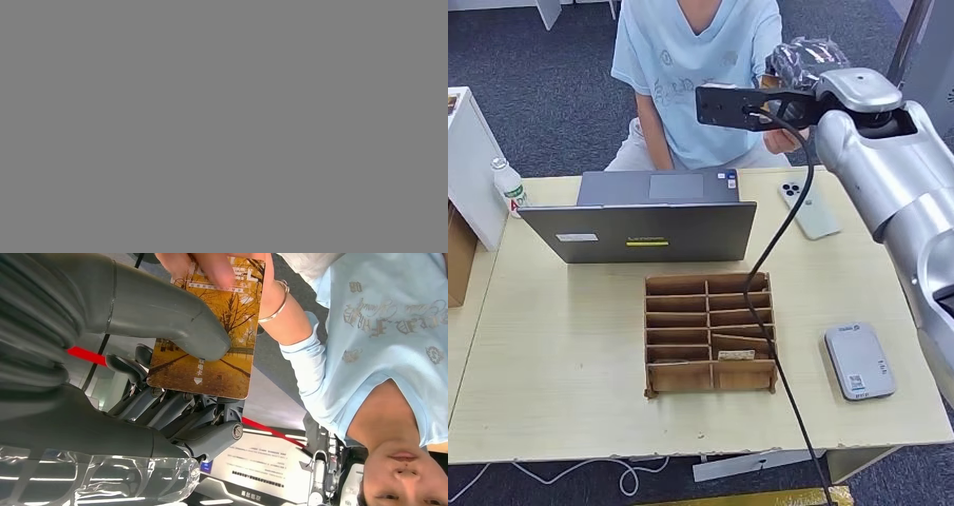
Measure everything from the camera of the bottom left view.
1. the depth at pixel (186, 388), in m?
0.125
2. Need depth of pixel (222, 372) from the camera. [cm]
12.5
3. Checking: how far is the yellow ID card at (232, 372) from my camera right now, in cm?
12.6
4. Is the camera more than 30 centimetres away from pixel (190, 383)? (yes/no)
no
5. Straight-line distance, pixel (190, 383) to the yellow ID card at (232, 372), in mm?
24
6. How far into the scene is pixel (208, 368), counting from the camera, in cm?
12.6
